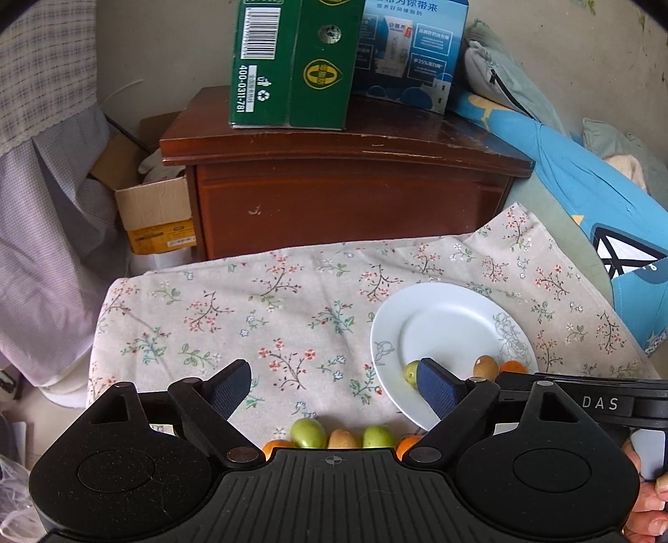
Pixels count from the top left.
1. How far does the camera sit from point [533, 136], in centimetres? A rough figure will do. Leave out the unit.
37
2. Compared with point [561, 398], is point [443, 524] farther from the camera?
no
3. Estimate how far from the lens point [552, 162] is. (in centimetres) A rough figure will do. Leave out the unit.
34
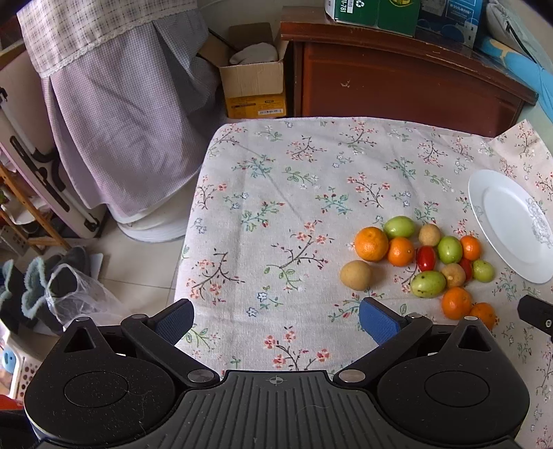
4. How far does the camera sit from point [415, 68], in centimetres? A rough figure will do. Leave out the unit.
29
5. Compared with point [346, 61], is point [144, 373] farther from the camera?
no
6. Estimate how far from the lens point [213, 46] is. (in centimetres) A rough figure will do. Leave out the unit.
48
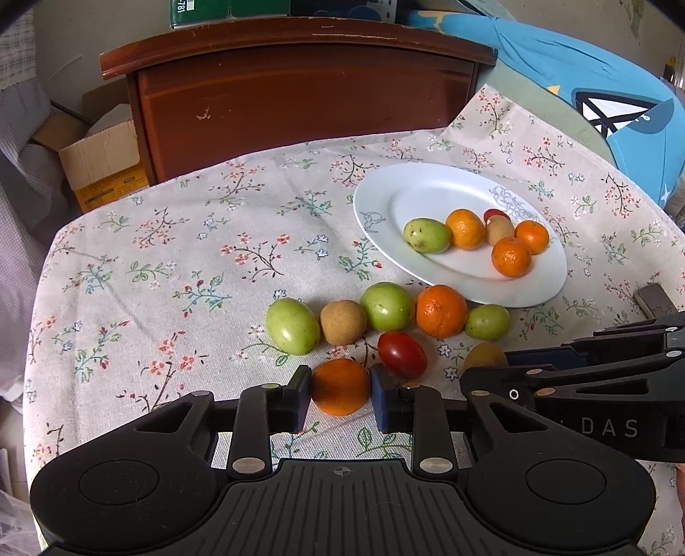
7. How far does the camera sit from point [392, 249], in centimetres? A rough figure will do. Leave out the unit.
23
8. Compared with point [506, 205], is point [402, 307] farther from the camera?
no
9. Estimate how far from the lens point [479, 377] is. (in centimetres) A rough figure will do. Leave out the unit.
15
